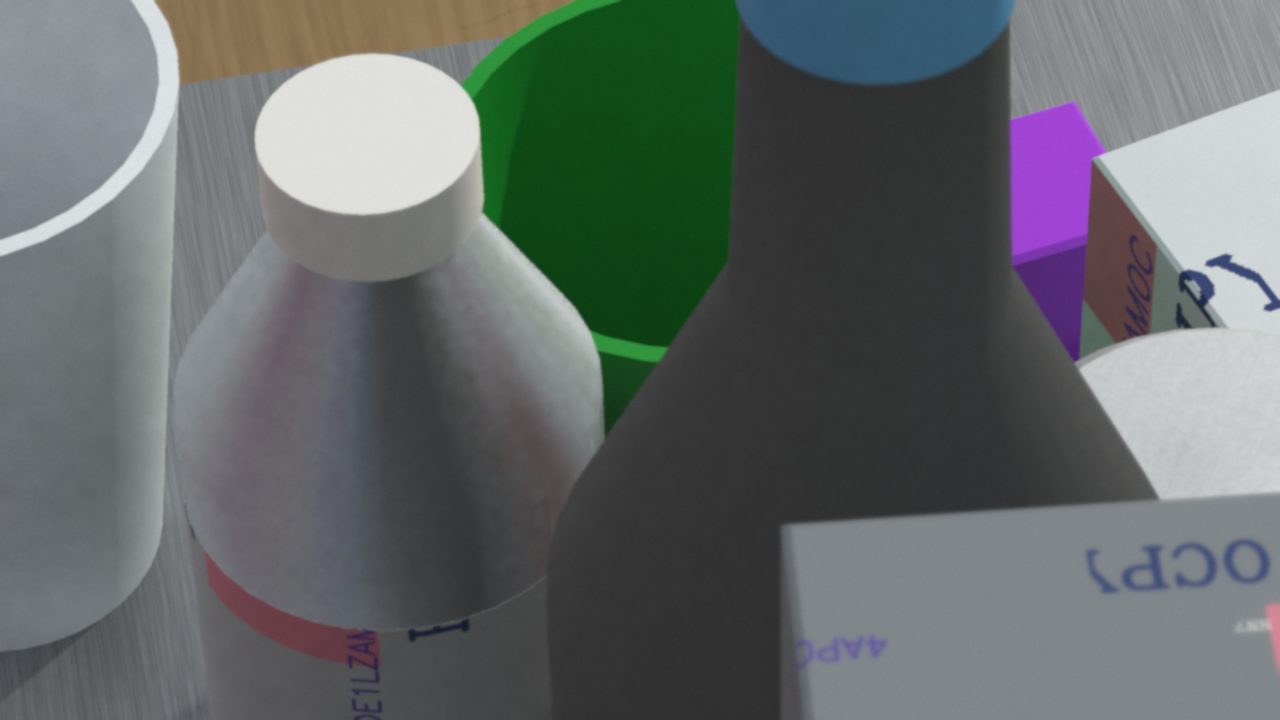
Question: Tell me the distance from the viewpoint to the bottle at (379, 421).
Answer: 73.0 centimeters

Question: Tell me the distance from the viewpoint to the surface at (381, 563).
Answer: 73.8 centimeters

Question: Tell me the distance from the viewpoint to the surface at (267, 553).
Answer: 74.4 centimeters

Question: Tell me the distance from the viewpoint to the surface at (122, 38).
Answer: 83.8 centimeters

Question: Tell me the distance from the viewpoint to the surface at (478, 87).
Answer: 83.1 centimeters

